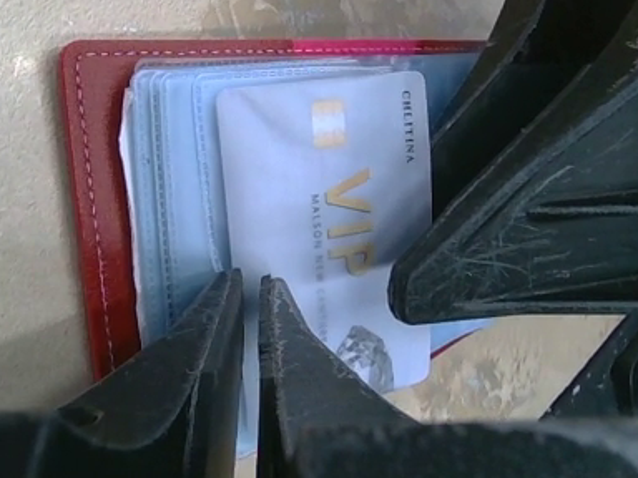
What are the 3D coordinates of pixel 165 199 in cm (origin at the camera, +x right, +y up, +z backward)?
(-3.3, 0.8, -13.8)

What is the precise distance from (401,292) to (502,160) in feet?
0.120

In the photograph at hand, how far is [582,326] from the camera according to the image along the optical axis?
342mm

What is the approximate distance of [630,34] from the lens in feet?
0.450

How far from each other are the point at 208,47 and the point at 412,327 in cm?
8.9

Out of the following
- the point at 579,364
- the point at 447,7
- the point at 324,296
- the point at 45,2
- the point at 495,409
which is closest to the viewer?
the point at 45,2

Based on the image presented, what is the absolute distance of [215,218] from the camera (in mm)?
143

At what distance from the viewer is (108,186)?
13.4 centimetres

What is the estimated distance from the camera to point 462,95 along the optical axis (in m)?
0.170

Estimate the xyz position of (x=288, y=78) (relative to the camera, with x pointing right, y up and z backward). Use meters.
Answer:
(-0.007, 0.036, -0.145)

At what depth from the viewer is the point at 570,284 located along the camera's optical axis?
0.152 m

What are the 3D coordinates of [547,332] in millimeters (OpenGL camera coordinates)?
(106, -43, -311)

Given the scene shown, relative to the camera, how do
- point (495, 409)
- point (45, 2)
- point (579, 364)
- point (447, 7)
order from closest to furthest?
point (45, 2)
point (447, 7)
point (495, 409)
point (579, 364)

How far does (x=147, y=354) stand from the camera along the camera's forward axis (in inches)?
3.90

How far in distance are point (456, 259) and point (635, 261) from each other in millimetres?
47

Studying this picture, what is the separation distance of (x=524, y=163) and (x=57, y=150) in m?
0.097

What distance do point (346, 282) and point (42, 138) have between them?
0.077 metres

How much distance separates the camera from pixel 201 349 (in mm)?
105

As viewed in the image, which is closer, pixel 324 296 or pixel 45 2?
pixel 45 2

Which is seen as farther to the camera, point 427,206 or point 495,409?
point 495,409

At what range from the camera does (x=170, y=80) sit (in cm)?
13.3

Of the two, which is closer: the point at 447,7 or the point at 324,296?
the point at 324,296
